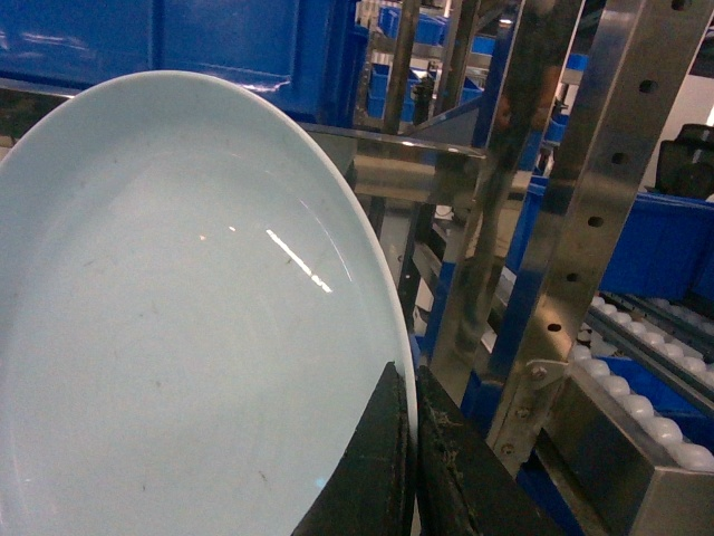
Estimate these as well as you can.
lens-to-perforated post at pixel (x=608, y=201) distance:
35.5 centimeters
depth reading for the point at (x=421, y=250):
100.9 centimeters
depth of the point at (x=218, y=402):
12.5 centimeters
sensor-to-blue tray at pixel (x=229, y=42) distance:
33.7 centimeters
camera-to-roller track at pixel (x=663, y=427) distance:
40.6 centimeters
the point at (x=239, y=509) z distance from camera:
11.8 centimeters
